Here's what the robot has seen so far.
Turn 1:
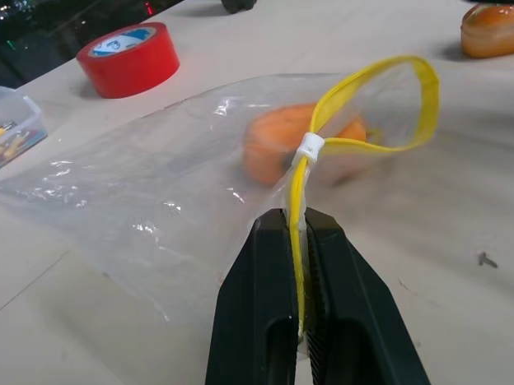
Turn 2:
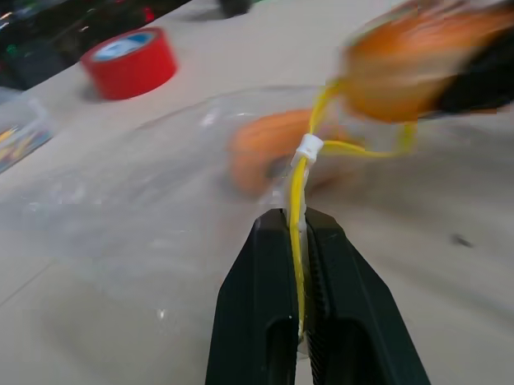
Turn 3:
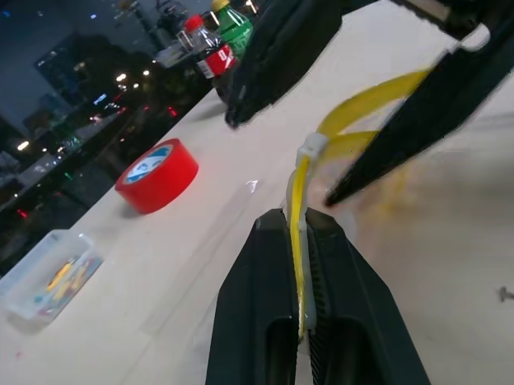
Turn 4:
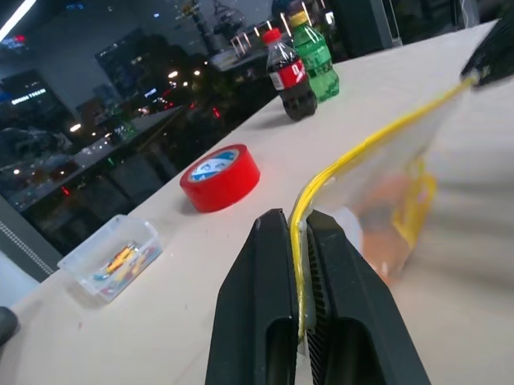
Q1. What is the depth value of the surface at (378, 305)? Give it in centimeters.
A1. 6.2

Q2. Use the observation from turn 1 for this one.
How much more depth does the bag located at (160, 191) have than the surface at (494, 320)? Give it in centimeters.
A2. 9.7

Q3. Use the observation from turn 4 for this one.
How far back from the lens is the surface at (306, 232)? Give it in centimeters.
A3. 8.1

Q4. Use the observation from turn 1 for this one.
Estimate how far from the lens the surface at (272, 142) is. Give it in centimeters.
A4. 19.9

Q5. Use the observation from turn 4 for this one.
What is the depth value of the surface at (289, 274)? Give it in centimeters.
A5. 6.7

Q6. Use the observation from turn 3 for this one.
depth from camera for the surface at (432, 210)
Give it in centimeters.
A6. 18.6

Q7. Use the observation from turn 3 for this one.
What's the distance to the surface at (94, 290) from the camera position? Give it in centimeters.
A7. 33.0

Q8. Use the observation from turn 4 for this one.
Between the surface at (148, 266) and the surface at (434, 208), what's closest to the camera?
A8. surface at (434, 208)

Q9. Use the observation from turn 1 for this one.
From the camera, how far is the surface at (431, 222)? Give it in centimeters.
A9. 15.3

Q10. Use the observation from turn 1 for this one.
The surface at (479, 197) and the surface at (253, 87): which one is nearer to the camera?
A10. surface at (479, 197)

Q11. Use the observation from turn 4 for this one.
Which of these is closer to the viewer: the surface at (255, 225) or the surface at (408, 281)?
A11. surface at (255, 225)

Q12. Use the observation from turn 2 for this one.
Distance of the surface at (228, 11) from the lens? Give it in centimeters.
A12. 49.2

